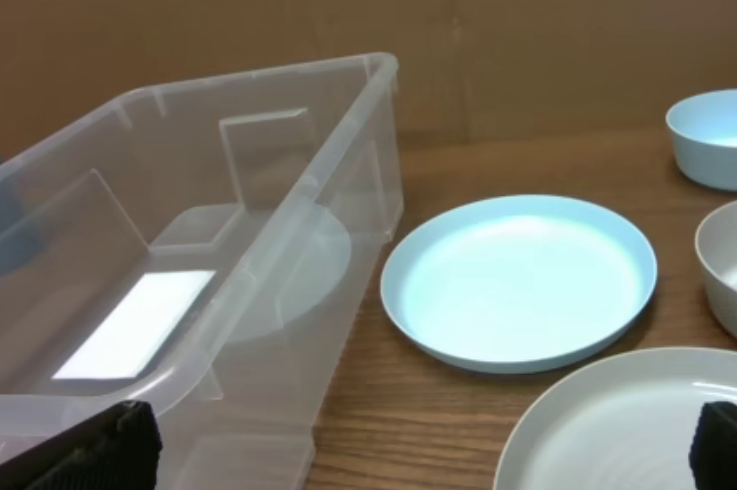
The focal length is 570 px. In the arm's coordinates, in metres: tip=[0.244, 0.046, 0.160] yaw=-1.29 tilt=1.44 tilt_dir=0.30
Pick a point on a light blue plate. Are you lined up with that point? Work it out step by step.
Light blue plate: pixel (517, 284)
Going straight down, the gripper lands: below the picture
Gap right in the picture ≈ 0.039 m
Gap up in the picture ≈ 0.258 m
Picture right, in the arm's axes = (cos(yaw), sin(yaw)) = (cos(-1.29), sin(-1.29)) = (0.277, -0.961)
Picture up, in the arm's axes = (-sin(yaw), cos(yaw)) = (0.961, 0.277)
Move = gap right * picture right + gap up * picture up = 0.039 * (0.277, -0.961) + 0.258 * (0.961, 0.277) = (0.259, 0.034) m
New position = tip + move = (0.244, 0.046) + (0.259, 0.034) = (0.503, 0.080) m
Distance to move = sqrt(0.259^2 + 0.034^2) = 0.261 m
Lined up (within 0.02 m)? 0.261 >= 0.02, so no
